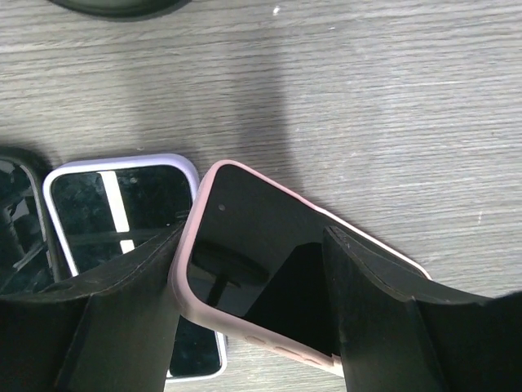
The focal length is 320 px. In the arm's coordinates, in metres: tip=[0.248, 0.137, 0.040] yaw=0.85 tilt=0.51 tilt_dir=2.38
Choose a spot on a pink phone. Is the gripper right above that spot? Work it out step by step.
Pink phone: at (247, 277)
Going straight down, the gripper lands at: (256, 234)
Error right in the image ≈ -0.003 m
Error up in the image ≈ -0.001 m
Image right, in the arm's axes = (cos(yaw), sin(yaw)) = (cos(0.85), sin(0.85)) = (0.660, 0.751)
Image up, in the arm's axes = (-sin(yaw), cos(yaw)) = (-0.751, 0.660)
Move = error right · image right + error up · image up = -0.003 · (0.660, 0.751) + (-0.001) · (-0.751, 0.660) = (-0.001, -0.003) m
New position = tip + move = (0.248, 0.137) + (-0.001, -0.003) = (0.247, 0.134) m
Length of the move = √((-0.001)² + (-0.003)²) = 0.003 m
Lined up (within 0.02 m)? 0.003 < 0.02, so yes
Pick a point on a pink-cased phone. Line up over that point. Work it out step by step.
Pink-cased phone: at (194, 309)
Going straight down, the gripper lands at: (256, 234)
Error right in the image ≈ -0.020 m
Error up in the image ≈ 0.000 m
Image right, in the arm's axes = (cos(yaw), sin(yaw)) = (cos(0.85), sin(0.85)) = (0.660, 0.751)
Image up, in the arm's axes = (-sin(yaw), cos(yaw)) = (-0.751, 0.660)
Move = error right · image right + error up · image up = -0.020 · (0.660, 0.751) + 0.000 · (-0.751, 0.660) = (-0.013, -0.015) m
New position = tip + move = (0.248, 0.137) + (-0.013, -0.015) = (0.235, 0.122) m
Length of the move = √((-0.013)² + (-0.015)²) = 0.01985 m
Lined up already (within 0.02 m)? 0.01985 < 0.02, so yes
